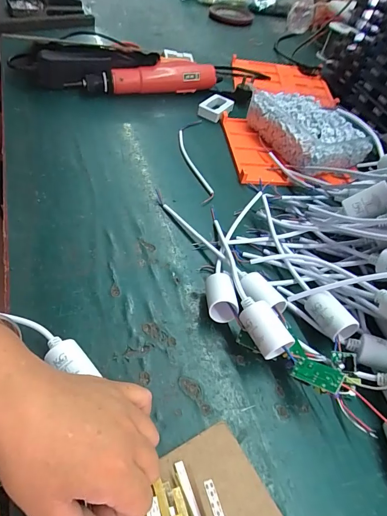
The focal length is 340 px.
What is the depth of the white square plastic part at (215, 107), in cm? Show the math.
Opposite edges: (200, 102), (227, 113)
True size across the view ≈ 5.0 cm
Apparent size = √((227 - 200)² + (113 - 102)²) = 29 px
Distance = focal length · true size / apparent size = 340 · 5.0 / 29 = 58.6 cm
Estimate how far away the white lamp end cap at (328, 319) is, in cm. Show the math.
Opposite edges: (310, 295), (349, 337)
True size across the view ≈ 5.3 cm
Apparent size = √((349 - 310)² + (337 - 295)²) = 57 px
Distance = focal length · true size / apparent size = 340 · 5.3 / 57 = 31.6 cm
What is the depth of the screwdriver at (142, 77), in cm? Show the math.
Opposite edges: (82, 80), (216, 75)
True size across the view ≈ 23.1 cm
Apparent size = √((216 - 82)² + (80 - 75)²) = 134 px
Distance = focal length · true size / apparent size = 340 · 23.1 / 134 = 58.6 cm
